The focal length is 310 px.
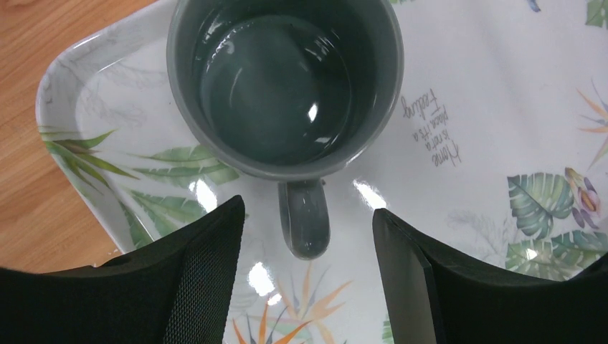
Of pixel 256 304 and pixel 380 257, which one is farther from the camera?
pixel 256 304

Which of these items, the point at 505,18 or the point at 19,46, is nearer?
the point at 19,46

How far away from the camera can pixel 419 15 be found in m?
0.210

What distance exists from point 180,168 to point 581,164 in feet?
1.010

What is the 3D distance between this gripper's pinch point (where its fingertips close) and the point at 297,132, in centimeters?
5.7

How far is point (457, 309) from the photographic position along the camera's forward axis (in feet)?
0.209

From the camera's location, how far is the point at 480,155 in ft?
0.754

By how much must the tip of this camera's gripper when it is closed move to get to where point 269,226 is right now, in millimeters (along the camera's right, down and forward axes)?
(-26, 16, 58)

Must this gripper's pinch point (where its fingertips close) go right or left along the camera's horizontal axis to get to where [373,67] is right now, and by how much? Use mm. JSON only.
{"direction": "right", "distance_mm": 29}

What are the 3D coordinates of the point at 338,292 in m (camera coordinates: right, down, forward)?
(0.021, 0.085, 0.222)

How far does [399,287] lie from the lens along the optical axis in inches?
4.11

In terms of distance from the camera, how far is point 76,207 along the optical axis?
0.189 meters

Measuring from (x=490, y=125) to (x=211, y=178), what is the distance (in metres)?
0.203

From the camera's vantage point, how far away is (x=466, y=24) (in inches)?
8.54

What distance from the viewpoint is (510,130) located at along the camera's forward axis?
232 millimetres

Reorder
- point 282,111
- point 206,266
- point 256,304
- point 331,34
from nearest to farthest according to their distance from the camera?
1. point 206,266
2. point 331,34
3. point 282,111
4. point 256,304

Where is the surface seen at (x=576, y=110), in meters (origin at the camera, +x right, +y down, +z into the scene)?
(0.211, -0.052, 0.242)

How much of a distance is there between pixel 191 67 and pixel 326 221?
0.285 feet

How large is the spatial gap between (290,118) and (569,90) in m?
0.225

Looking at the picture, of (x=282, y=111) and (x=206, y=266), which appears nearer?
(x=206, y=266)

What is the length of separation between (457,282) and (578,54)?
0.275 metres

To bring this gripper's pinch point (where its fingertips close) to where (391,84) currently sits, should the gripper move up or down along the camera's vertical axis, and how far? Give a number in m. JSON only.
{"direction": "up", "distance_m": 0.055}

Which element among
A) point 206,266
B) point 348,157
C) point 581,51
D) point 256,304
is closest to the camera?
point 206,266

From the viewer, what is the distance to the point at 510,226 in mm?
242

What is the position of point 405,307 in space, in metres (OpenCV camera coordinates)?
(0.030, 0.042, 0.097)

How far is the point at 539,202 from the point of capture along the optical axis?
0.245m

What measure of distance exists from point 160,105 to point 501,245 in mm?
267
